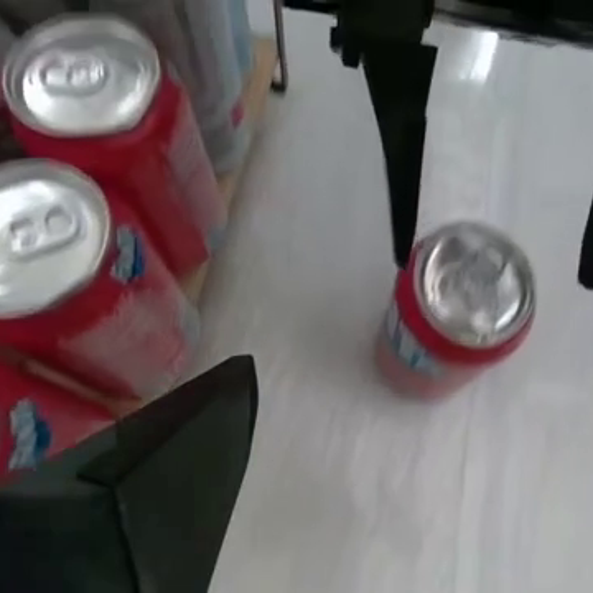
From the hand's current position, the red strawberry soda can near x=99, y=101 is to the left.
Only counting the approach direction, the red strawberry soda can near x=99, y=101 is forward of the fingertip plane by 10.4cm.
